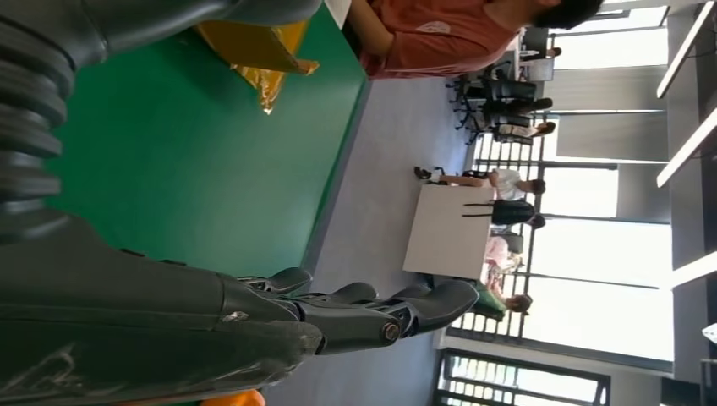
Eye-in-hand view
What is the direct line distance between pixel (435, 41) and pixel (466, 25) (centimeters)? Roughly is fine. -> 9 cm
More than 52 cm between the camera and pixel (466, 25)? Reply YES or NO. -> YES
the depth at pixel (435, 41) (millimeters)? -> 1064 mm
